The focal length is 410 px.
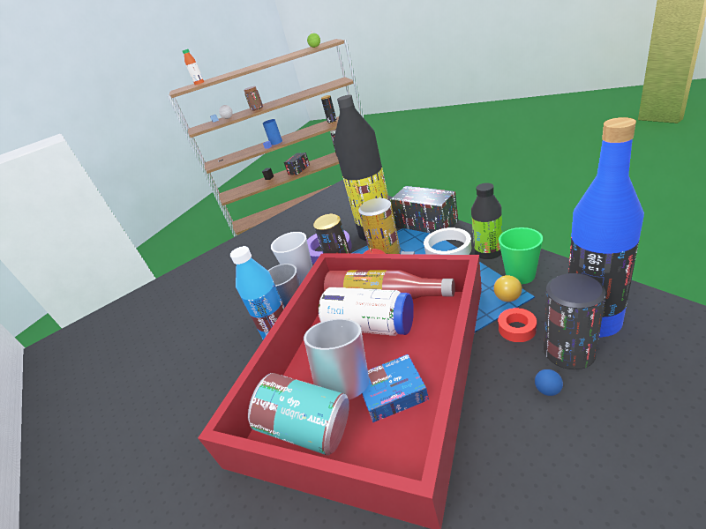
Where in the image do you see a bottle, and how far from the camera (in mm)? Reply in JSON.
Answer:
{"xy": [358, 159], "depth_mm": 824}

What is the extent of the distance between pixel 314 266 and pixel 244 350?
0.655 feet

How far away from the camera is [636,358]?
0.549m

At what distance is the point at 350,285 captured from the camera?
28.80 inches

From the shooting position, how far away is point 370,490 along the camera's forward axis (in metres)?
0.434

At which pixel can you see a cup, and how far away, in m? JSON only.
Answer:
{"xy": [521, 258], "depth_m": 0.675}

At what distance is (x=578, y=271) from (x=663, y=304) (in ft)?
0.582

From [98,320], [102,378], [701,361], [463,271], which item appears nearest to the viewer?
[701,361]

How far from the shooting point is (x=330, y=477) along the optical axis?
0.449 m

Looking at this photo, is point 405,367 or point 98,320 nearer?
point 405,367

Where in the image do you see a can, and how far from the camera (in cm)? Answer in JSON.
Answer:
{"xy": [299, 413], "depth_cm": 48.4}

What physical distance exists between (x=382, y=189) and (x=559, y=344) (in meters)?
0.482

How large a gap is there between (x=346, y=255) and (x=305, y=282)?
0.098 meters

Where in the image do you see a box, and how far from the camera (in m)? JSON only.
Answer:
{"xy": [424, 209], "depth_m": 0.878}

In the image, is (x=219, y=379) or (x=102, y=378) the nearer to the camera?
(x=219, y=379)

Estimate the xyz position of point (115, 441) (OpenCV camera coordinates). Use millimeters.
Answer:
(-377, 281, 647)

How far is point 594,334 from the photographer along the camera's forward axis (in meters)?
0.519

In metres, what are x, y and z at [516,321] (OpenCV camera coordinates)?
(0.260, 0.091, 0.649)

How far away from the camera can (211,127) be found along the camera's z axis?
1.940 metres

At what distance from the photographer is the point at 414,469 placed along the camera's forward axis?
19.46 inches

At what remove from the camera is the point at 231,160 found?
81.01 inches
